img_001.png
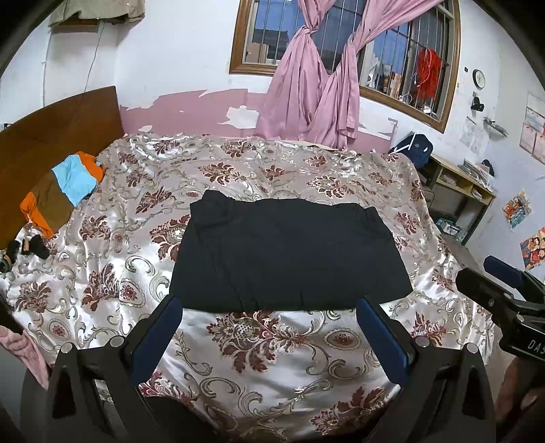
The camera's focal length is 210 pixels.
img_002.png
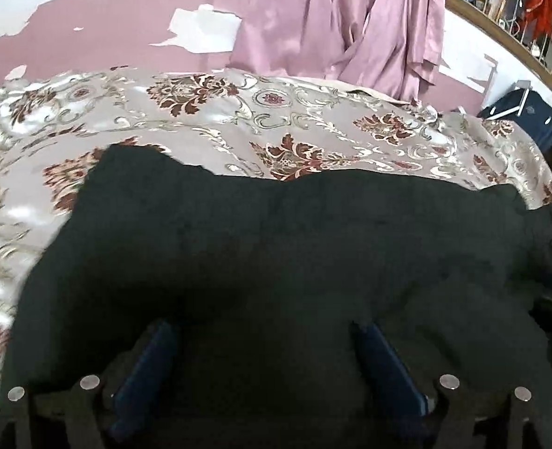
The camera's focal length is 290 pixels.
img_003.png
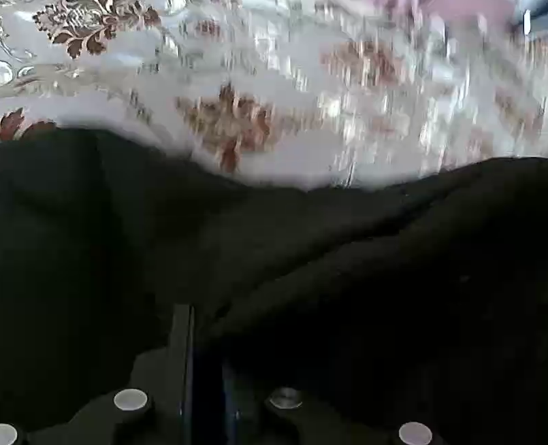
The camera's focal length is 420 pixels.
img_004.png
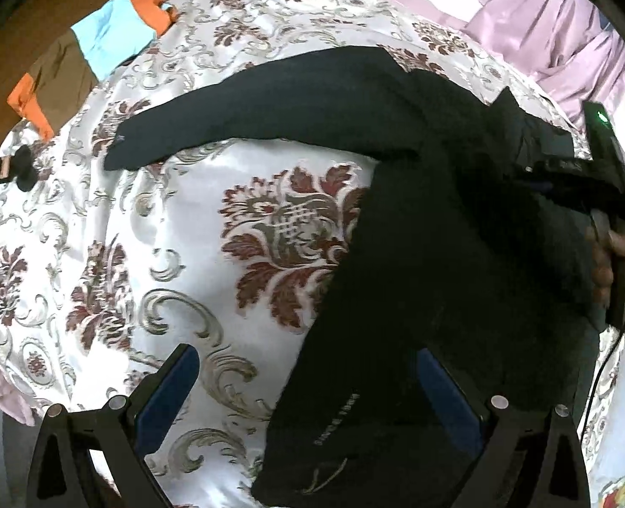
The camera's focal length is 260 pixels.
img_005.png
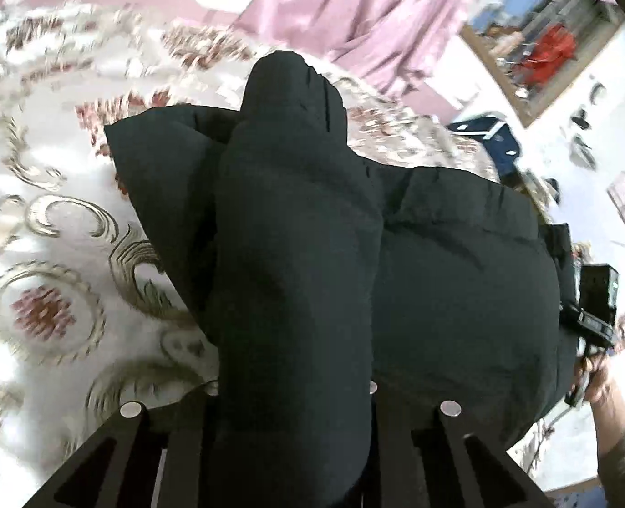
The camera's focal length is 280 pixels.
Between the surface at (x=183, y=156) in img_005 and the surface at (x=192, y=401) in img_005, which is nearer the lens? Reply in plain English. I'd say the surface at (x=192, y=401) in img_005.
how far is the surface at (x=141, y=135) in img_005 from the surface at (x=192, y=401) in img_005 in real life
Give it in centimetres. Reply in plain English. 14.3 cm or so.
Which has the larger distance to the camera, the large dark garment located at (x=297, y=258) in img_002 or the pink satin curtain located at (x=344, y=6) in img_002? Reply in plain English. That would be the pink satin curtain.
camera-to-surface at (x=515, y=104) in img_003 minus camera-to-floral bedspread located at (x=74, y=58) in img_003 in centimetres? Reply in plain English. That's about 32.6 cm.
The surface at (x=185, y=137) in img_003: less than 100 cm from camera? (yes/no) Yes.
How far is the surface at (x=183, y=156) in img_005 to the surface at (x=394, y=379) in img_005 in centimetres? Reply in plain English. Around 18.2 cm.
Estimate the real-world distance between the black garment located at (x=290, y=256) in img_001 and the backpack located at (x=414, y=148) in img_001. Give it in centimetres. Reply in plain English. Just about 145.1 cm.
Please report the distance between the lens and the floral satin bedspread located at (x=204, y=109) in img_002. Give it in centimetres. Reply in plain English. Close to 51.6 cm.
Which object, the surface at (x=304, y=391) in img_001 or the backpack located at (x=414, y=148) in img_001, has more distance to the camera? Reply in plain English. The backpack located at (x=414, y=148) in img_001, by depth.
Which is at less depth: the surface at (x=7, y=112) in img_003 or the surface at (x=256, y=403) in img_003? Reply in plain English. It's the surface at (x=256, y=403) in img_003.
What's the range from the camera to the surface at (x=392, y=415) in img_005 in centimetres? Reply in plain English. I'd estimate 6.9 cm.
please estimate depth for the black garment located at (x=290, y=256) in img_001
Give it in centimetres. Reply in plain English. I'd say 39.8 cm.
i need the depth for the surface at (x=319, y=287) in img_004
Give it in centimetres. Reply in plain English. Close to 20.7 cm.
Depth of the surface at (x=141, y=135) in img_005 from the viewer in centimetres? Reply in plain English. Maybe 13.0 cm.
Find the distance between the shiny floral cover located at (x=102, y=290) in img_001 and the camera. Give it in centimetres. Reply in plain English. Looks like 41.1 cm.
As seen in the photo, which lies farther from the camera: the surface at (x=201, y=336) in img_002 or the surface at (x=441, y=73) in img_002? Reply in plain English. My answer is the surface at (x=441, y=73) in img_002.
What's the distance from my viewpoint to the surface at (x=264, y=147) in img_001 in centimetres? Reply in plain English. Close to 109.4 cm.
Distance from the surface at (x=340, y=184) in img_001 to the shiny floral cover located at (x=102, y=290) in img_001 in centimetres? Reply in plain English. It's about 89.0 cm.
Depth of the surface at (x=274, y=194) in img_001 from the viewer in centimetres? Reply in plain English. Depth: 80.0 cm.
